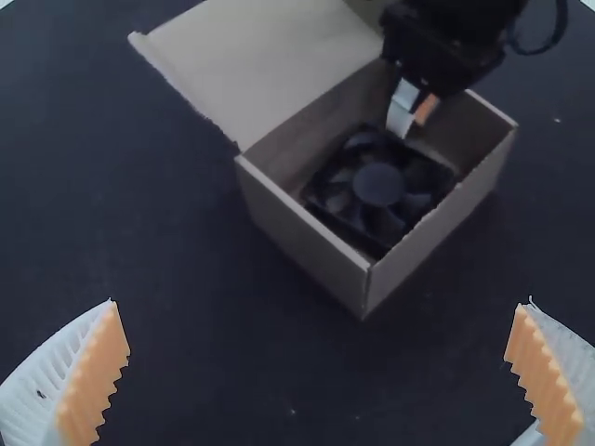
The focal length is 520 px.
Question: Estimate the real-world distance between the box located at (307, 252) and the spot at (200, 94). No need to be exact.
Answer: 14 cm

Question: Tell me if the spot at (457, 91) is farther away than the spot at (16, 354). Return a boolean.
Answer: false

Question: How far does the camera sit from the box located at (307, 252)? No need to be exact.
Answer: 37 cm

